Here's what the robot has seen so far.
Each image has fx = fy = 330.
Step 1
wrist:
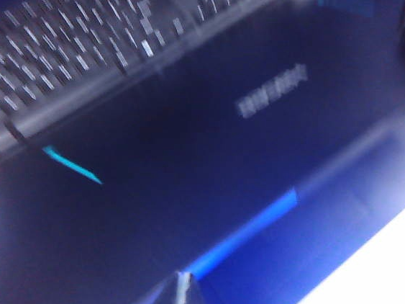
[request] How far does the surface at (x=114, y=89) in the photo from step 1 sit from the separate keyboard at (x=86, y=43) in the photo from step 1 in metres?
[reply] 0.063
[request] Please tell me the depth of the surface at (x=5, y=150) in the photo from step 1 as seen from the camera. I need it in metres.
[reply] 0.300
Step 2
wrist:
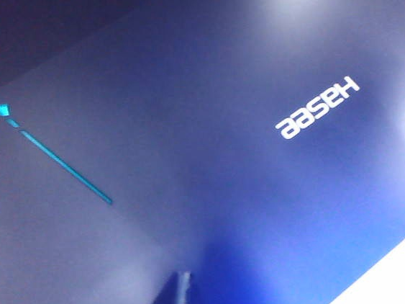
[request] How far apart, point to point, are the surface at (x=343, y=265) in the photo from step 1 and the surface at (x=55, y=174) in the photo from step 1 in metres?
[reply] 0.233
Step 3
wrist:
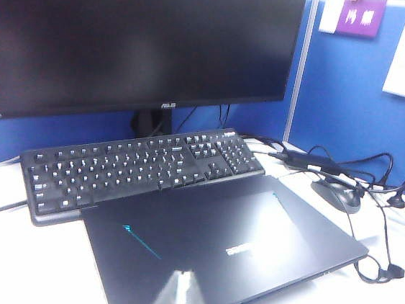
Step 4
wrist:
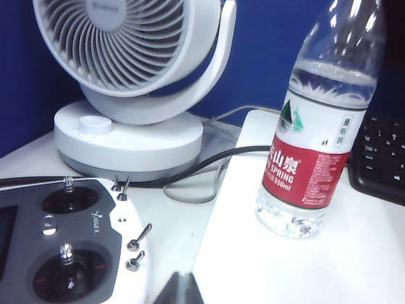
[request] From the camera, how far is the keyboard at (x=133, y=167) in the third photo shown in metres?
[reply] 0.600
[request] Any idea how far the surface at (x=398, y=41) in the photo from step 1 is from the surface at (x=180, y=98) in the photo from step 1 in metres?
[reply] 0.201
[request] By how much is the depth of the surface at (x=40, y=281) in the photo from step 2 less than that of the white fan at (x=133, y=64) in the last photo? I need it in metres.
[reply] 0.219
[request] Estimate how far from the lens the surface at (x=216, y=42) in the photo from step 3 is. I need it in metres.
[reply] 0.619
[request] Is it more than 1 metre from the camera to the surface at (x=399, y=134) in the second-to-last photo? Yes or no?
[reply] no
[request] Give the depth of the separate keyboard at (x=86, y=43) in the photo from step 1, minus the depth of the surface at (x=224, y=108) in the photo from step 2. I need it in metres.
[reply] 0.169
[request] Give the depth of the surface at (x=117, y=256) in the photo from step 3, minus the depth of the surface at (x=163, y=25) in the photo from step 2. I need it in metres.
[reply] 0.227
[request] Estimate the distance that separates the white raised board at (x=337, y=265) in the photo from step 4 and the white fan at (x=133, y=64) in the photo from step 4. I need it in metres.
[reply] 0.287
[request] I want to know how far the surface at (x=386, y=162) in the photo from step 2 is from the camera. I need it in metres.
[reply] 0.155
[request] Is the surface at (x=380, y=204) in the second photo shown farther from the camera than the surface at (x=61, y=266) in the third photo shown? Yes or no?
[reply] no
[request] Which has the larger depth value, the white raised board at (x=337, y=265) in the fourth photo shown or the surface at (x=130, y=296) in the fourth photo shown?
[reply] white raised board at (x=337, y=265) in the fourth photo shown
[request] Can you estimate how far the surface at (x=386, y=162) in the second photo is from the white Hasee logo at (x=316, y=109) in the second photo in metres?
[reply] 0.042
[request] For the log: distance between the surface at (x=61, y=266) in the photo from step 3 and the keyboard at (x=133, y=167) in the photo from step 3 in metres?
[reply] 0.217
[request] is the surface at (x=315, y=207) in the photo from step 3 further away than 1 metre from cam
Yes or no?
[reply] no
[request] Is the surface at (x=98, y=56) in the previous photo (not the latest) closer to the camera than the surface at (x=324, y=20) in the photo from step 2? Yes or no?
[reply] no
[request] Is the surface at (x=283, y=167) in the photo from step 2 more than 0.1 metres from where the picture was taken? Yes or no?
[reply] yes
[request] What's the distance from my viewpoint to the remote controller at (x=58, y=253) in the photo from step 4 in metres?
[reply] 0.240
